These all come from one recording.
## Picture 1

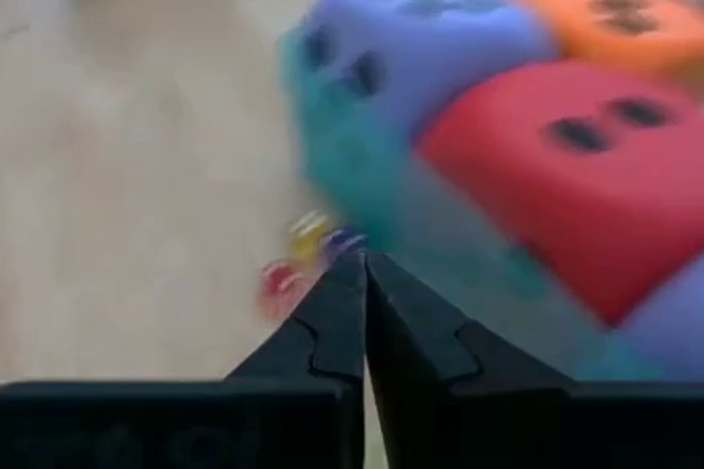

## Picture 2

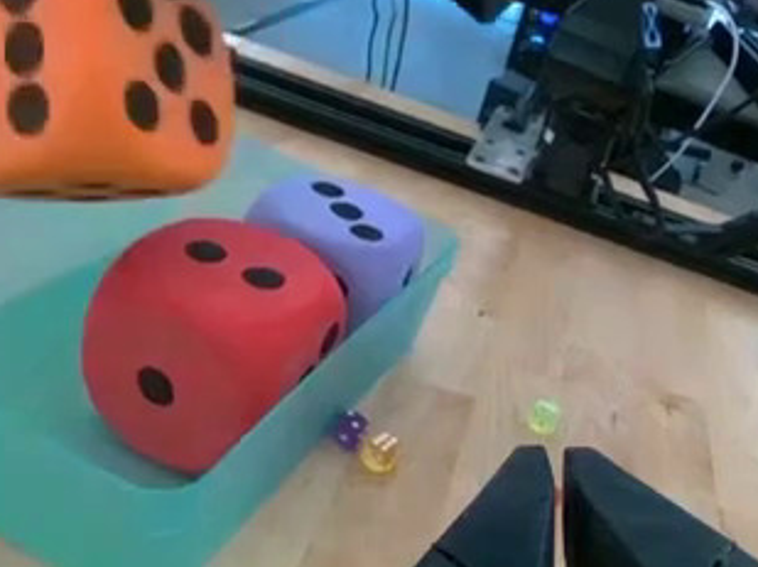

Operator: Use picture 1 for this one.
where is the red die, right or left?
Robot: right
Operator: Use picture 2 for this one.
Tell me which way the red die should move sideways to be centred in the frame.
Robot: right
